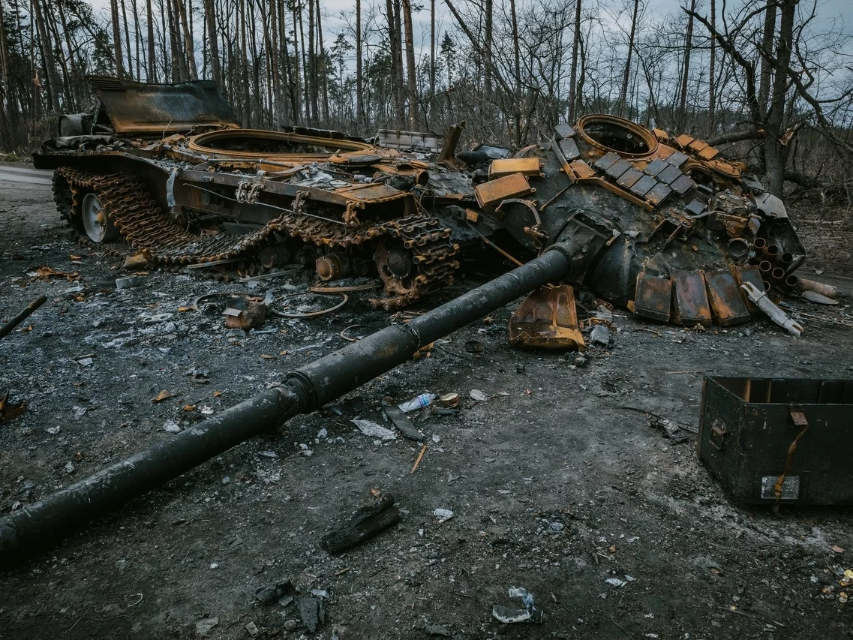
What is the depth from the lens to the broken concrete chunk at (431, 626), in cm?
248.6
